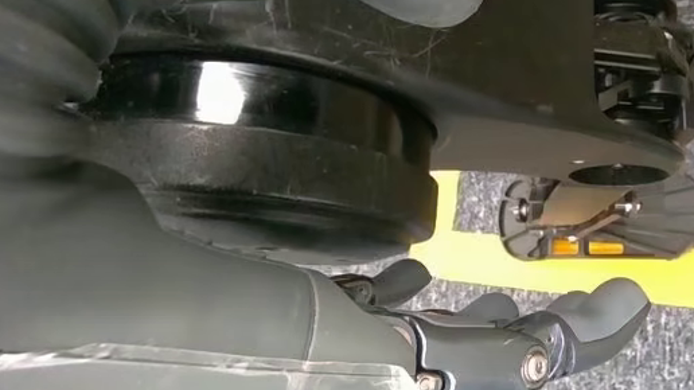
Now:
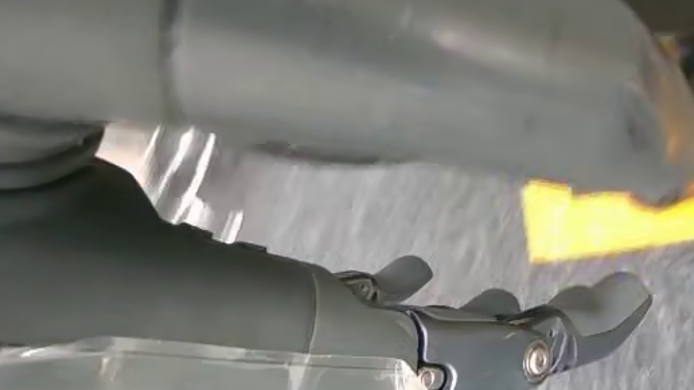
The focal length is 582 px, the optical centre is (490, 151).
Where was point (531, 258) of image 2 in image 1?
hidden
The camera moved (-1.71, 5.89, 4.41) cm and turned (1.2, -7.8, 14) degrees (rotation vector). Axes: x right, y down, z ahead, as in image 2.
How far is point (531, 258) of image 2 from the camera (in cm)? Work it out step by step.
In image 1: hidden, so can't triangulate
Depth by eye ≈ 84.1 cm
